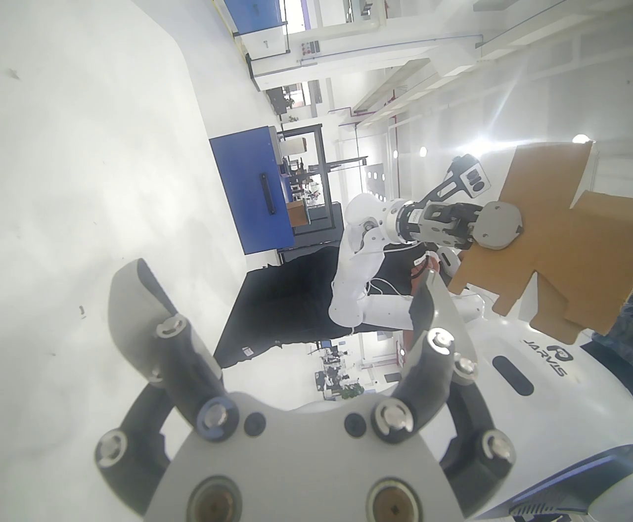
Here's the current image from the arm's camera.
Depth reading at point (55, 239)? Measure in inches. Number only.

7.4

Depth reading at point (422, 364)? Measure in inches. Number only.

2.8

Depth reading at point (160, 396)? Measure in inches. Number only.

3.0

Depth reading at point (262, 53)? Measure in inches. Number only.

191.9

